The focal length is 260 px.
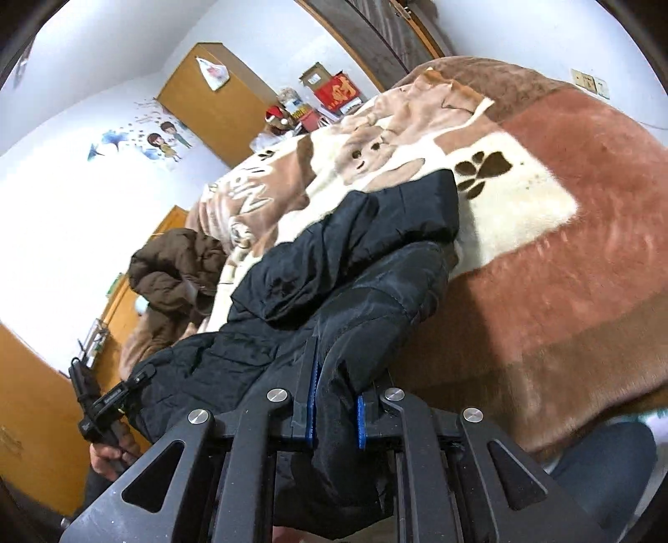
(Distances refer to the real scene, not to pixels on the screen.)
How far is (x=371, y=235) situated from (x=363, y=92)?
275.4cm

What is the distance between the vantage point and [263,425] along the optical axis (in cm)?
6.2

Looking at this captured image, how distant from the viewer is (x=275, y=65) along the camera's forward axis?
203.5 centimetres

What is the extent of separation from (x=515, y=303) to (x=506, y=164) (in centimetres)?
24.9

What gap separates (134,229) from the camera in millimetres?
1409

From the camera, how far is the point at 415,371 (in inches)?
10.61

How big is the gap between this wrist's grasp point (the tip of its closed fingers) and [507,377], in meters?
0.19

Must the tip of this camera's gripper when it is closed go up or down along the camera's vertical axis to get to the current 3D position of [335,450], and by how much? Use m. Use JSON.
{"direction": "down", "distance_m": 0.017}

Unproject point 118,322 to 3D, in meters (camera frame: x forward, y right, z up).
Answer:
(1.057, -1.197, -0.234)

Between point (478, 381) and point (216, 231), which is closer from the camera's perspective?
point (478, 381)

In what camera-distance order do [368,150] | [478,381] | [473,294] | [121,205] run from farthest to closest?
1. [121,205]
2. [368,150]
3. [473,294]
4. [478,381]

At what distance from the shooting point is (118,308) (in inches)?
42.75

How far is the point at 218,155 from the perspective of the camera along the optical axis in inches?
92.81

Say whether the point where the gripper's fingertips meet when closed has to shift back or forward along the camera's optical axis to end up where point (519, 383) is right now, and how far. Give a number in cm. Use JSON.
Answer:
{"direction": "forward", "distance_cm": 5.2}

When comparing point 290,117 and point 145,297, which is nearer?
point 145,297

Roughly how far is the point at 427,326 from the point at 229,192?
901 mm

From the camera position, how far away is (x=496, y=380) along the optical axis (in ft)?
0.65

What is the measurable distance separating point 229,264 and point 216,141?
2.14 m

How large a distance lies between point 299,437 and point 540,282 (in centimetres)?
28.8

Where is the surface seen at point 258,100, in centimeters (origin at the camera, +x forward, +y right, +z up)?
(193.2, -69.9, 170.2)

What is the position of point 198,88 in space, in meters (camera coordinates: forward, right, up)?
(1.757, -1.322, 1.899)

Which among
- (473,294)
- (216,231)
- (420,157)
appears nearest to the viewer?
(473,294)

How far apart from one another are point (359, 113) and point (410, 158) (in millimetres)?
440

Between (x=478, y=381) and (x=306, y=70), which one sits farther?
(x=306, y=70)

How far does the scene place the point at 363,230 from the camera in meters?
0.36

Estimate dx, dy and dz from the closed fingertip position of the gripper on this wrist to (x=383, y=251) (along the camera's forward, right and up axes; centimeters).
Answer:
(19.6, 6.5, 7.3)

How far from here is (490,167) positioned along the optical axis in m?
0.34
